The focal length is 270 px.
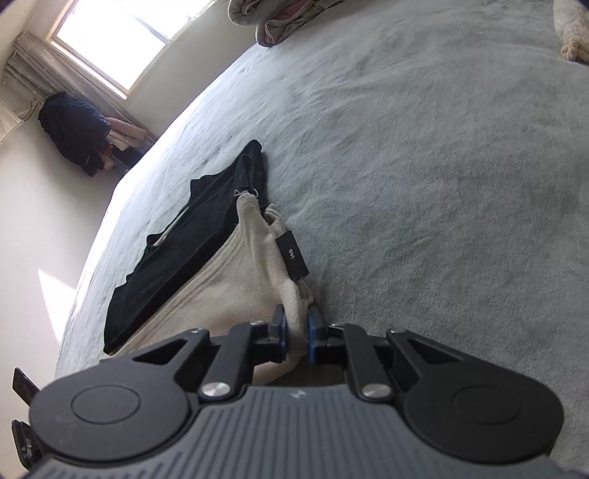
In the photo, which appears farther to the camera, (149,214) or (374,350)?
(149,214)

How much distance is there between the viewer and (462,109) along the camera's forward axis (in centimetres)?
16.0

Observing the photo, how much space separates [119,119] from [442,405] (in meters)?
2.919

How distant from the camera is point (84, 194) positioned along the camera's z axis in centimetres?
191.3

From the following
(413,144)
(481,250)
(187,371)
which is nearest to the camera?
(187,371)

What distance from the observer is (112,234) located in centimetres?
89.1

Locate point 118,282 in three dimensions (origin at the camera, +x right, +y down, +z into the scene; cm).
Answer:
(-39.6, 8.5, 51.6)

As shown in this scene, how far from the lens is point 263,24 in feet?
2.325

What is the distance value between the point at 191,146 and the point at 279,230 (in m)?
0.573

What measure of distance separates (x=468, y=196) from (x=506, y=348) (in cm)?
8.6

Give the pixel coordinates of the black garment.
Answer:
(206, 228)

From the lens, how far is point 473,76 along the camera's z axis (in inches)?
6.42

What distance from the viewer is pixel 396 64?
0.796ft

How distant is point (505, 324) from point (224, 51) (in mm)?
2579

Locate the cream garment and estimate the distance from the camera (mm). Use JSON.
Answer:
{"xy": [236, 287], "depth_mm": 195}

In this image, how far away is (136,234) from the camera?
59.9 centimetres

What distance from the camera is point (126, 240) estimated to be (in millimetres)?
652

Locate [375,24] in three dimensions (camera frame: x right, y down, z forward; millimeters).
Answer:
(131, -366, 332)

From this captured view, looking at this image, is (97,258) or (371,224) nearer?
(371,224)
